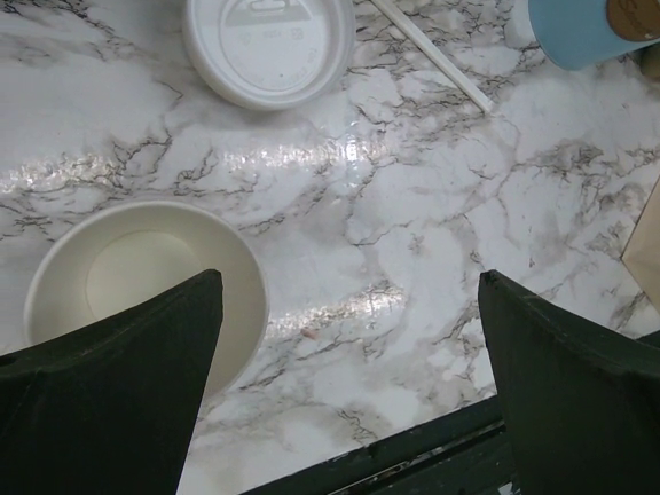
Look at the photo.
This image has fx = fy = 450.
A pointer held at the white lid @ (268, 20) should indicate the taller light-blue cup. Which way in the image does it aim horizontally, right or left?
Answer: right
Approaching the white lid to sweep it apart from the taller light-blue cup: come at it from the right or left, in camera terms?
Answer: right
